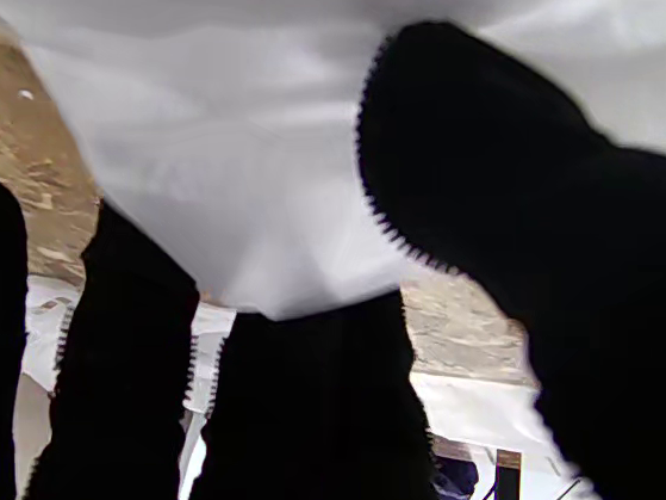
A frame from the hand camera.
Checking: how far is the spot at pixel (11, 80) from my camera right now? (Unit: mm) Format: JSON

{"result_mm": 117}

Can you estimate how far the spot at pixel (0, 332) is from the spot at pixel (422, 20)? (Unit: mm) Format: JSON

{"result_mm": 80}

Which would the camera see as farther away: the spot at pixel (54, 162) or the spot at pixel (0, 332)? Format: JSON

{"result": "spot at pixel (54, 162)"}

